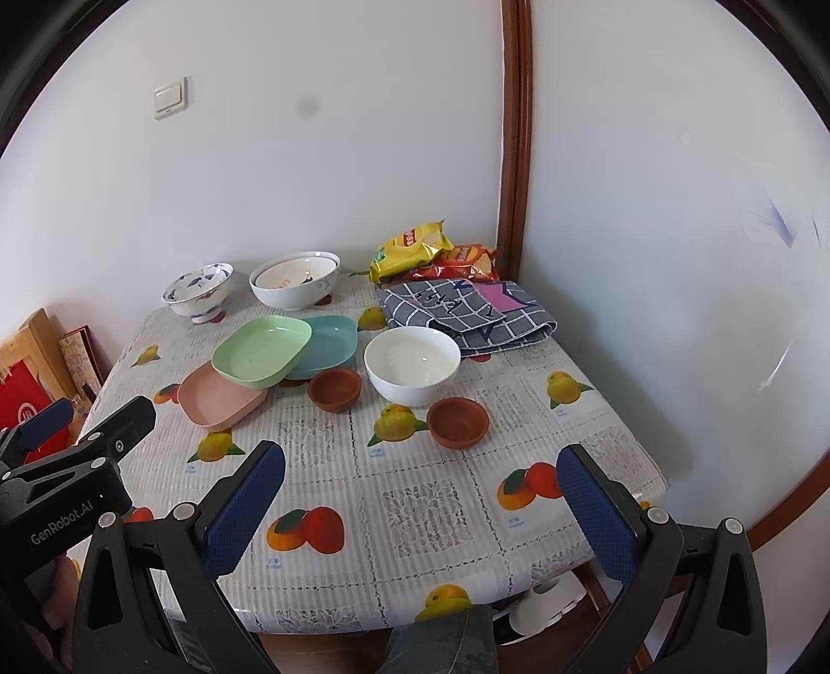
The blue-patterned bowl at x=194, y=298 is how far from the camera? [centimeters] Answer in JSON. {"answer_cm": 50.3}
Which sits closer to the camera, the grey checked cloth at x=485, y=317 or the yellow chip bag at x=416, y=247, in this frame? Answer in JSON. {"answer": "grey checked cloth"}
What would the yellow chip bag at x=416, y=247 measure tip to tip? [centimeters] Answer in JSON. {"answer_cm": 16.6}
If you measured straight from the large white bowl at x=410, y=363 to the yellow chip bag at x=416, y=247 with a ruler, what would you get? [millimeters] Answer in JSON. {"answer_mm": 295}
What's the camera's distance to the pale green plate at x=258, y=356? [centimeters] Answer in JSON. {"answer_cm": 43.7}
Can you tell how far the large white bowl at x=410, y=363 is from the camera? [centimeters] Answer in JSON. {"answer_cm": 44.3}
